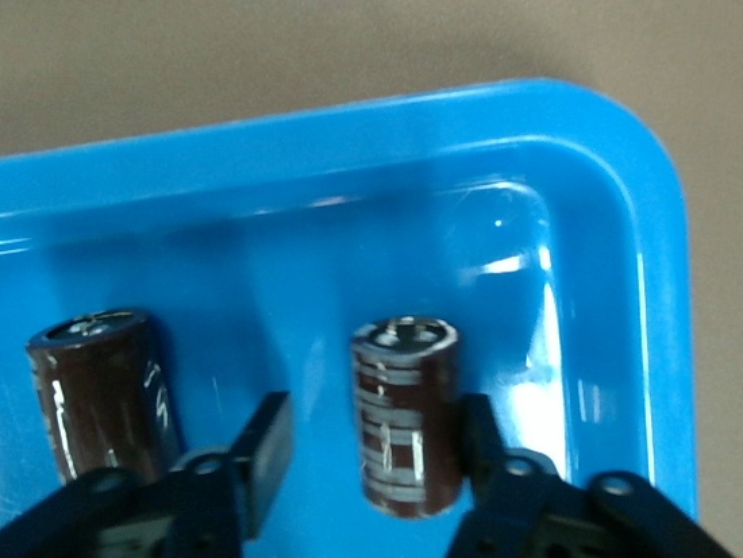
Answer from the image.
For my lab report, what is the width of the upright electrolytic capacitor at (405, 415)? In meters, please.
0.027 m
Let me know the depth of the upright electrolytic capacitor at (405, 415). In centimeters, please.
13.2 cm
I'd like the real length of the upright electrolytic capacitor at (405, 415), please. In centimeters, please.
5.3 cm
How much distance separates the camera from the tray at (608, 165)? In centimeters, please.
11.5 cm
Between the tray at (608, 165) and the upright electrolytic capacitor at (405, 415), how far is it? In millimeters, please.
77 mm
